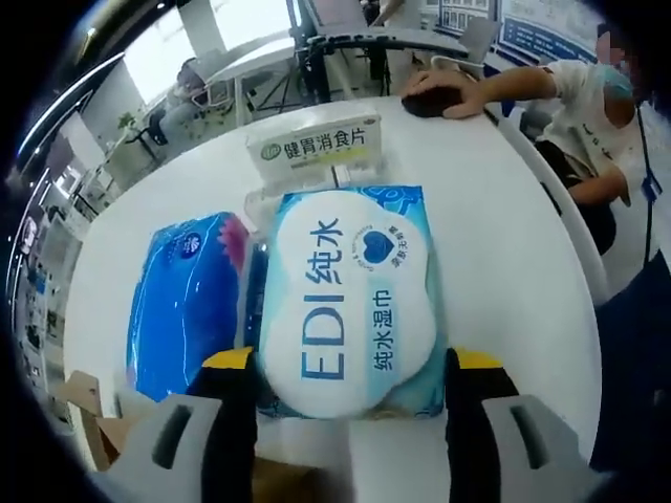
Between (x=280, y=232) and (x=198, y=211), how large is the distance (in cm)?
19.3

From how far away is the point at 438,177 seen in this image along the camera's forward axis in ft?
0.649

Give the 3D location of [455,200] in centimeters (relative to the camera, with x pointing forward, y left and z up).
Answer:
(18.3, -9.9, 5.0)

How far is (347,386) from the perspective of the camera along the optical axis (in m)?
0.077

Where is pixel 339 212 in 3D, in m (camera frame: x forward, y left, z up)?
(0.113, 0.005, 0.022)

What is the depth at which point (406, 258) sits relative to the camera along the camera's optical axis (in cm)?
9.8

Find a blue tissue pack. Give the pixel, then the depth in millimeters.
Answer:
(189, 299), 105 millimeters

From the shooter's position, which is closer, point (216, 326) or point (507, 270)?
point (216, 326)

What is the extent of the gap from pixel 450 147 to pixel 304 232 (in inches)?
8.40

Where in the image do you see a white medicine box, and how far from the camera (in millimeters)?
(315, 147), 173 millimeters

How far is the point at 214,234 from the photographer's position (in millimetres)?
126

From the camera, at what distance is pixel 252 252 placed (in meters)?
0.160

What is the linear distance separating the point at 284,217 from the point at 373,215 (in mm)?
49

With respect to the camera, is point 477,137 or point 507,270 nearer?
point 507,270

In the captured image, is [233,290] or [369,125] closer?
[233,290]

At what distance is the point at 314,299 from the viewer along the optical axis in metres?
0.095

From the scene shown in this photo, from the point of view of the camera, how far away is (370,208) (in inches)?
4.43

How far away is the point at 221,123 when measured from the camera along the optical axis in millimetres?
2052

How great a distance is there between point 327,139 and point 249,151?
2.77 inches

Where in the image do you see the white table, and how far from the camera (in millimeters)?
(503,241), 158 millimeters

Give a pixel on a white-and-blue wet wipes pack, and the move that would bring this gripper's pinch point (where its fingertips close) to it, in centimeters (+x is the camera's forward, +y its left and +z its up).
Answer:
(351, 304), offset (-3.2, -0.4, 3.0)
